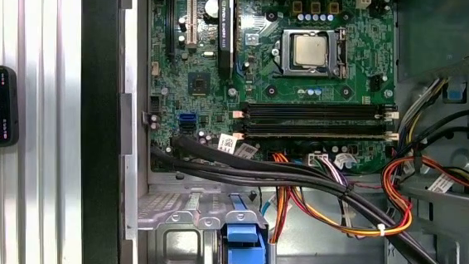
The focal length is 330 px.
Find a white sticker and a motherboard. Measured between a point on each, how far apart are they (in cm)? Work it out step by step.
White sticker: pixel (228, 141), depth ~ 25.3 cm
Motherboard: pixel (273, 61), depth ~ 32.3 cm
Offset in the image plane ~ 9.3 cm
Depth offset = 32.3 - 25.3 = 7.0 cm
Total distance = sqrt(offset in the image plane**2 + depth offset**2) = sqrt(9.3**2 + 7.0**2) = 11.6 cm
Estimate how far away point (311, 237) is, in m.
0.341
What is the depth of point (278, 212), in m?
0.267
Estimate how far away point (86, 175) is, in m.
0.163
